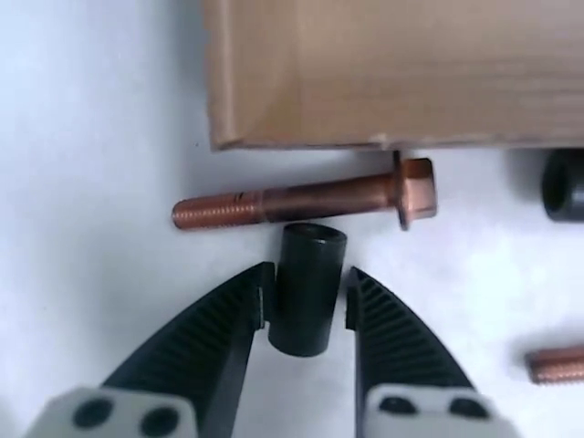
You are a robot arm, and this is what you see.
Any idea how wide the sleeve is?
1.8 cm
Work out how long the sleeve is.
3.9 cm
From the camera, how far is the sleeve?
11.4 cm
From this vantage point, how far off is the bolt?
10.8 cm
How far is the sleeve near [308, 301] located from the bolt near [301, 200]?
2.8 cm
